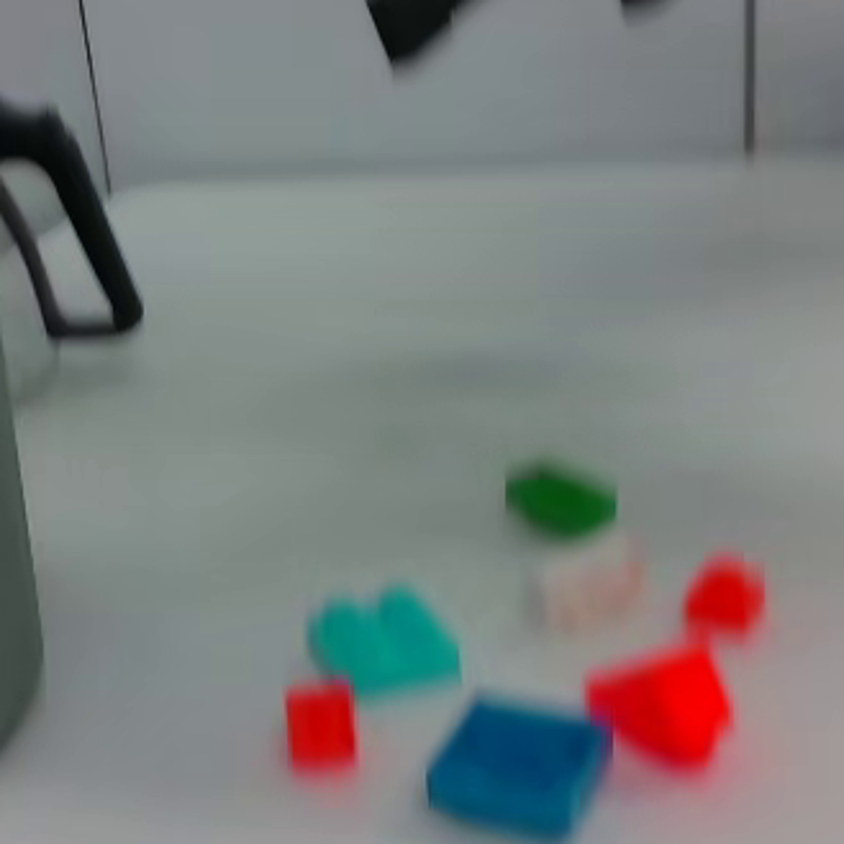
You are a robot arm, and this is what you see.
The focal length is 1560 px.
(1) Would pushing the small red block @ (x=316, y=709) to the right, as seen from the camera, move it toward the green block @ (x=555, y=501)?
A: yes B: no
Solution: A
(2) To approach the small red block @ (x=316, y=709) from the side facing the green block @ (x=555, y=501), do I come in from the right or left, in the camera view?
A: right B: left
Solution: A
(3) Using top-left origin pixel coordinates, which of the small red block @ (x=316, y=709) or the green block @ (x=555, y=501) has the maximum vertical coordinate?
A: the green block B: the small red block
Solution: B
